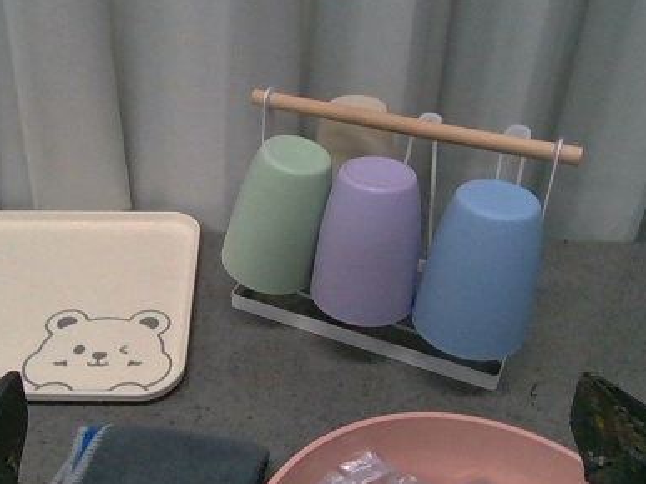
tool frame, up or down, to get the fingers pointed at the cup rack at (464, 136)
It's down.
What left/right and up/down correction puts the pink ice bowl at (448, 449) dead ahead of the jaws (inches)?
Just 4.1 in right and 7.8 in down.
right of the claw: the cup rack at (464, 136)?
Yes
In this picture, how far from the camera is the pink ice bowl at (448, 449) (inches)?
About 13.6 in.
